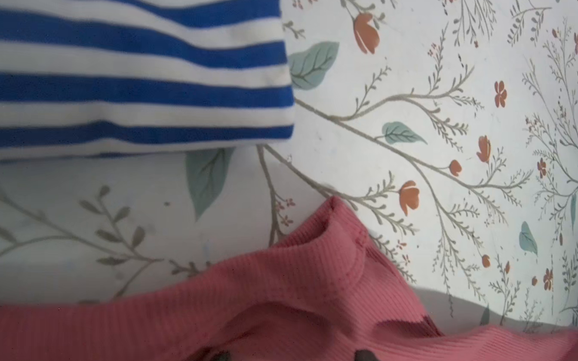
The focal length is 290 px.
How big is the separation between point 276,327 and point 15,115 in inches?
3.44

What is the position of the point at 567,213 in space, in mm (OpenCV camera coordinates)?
(228, 26, 228)

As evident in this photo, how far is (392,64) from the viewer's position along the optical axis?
0.140 m

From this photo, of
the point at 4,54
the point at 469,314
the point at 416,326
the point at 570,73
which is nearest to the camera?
the point at 4,54

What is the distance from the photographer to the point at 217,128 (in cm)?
8.3

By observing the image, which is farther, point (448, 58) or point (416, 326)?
point (448, 58)

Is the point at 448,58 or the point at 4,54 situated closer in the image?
the point at 4,54

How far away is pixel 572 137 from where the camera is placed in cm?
23.8

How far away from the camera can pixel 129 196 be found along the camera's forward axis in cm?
8.4

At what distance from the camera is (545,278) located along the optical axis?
20.5cm

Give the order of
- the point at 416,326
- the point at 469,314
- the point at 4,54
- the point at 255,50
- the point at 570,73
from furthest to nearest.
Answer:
the point at 570,73
the point at 469,314
the point at 416,326
the point at 255,50
the point at 4,54

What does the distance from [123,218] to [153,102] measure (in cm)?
3.2

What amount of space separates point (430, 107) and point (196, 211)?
0.127 m

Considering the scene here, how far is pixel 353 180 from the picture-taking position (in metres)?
0.124

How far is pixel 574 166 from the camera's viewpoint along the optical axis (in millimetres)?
239

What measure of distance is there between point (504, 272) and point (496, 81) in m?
0.115

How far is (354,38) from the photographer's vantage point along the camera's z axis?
0.424 ft

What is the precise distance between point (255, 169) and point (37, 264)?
6.4 centimetres

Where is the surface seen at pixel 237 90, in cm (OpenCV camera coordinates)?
(-1.4, -2.3, 8.4)

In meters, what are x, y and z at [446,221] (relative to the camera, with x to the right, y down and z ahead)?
(0.085, 0.021, 0.153)

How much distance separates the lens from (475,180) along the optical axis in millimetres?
168

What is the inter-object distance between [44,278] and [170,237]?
0.031 m
